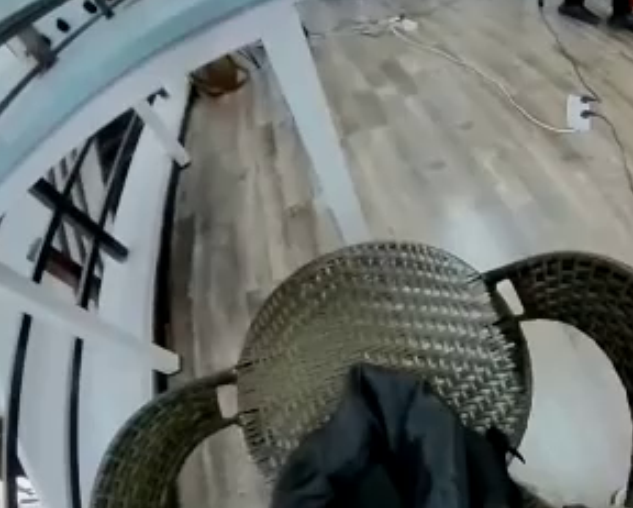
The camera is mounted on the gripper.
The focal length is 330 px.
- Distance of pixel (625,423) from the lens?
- Approx. 47.4 centimetres.
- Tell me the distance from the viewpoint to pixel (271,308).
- Approx. 51.7 centimetres.
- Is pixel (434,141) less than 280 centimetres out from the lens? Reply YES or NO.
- YES.
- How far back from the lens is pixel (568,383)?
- Approx. 58.2 centimetres.
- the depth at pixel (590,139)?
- Approx. 102.1 centimetres.
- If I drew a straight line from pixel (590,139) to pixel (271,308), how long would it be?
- Approx. 130.9 centimetres.
